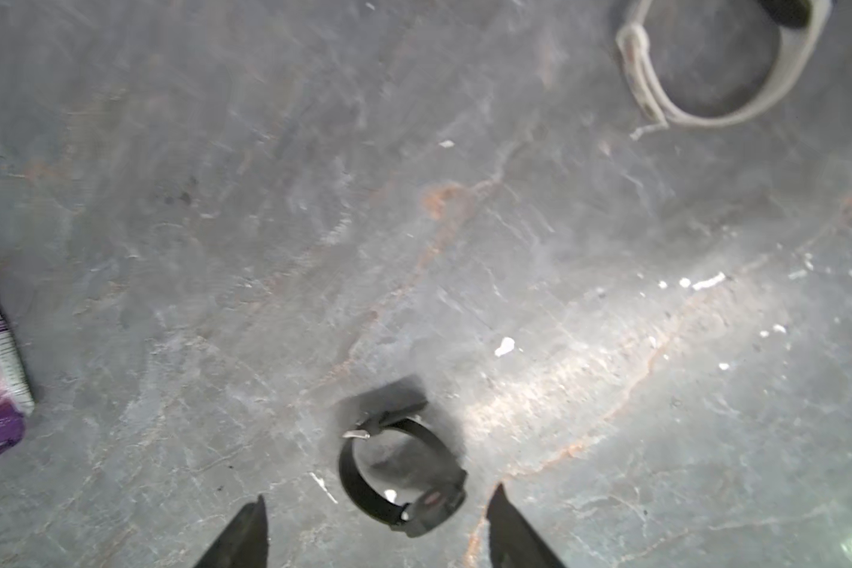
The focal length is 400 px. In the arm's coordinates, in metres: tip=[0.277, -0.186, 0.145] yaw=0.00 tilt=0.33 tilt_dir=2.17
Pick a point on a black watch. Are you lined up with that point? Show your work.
Black watch: at (401, 477)
Where the gripper would land: (421, 337)
Offset right in the picture: about -0.010 m
Offset up in the picture: about -0.086 m
Picture right, in the arm's axes = (cos(yaw), sin(yaw)) = (cos(0.00), sin(0.00)) = (1.000, 0.000)
Picture up, in the arm's axes = (-sin(yaw), cos(yaw)) = (0.000, 1.000)
Move = offset right * picture right + offset up * picture up = -0.010 * (1.000, 0.000) + (-0.086) * (0.000, 1.000) = (-0.010, -0.086) m
Target = tip + move = (0.277, -0.186) + (-0.010, -0.086) = (0.267, -0.272) m
Distance to move = sqrt((-0.010)^2 + (-0.086)^2) = 0.087 m
Lined up (within 0.02 m)? 0.087 >= 0.02, so no
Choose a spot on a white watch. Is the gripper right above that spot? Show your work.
White watch: at (724, 29)
Where the gripper would land: (421, 337)
Offset right in the picture: about 0.127 m
Offset up in the picture: about 0.138 m
Picture right, in the arm's axes = (cos(yaw), sin(yaw)) = (cos(0.00), sin(0.00)) = (1.000, 0.000)
Picture up, in the arm's axes = (-sin(yaw), cos(yaw)) = (0.000, 1.000)
Move = offset right * picture right + offset up * picture up = 0.127 * (1.000, 0.000) + 0.138 * (0.000, 1.000) = (0.127, 0.138) m
Target = tip + move = (0.277, -0.186) + (0.127, 0.138) = (0.404, -0.048) m
Distance to move = sqrt(0.127^2 + 0.138^2) = 0.188 m
Lined up (within 0.02 m)? 0.188 >= 0.02, so no
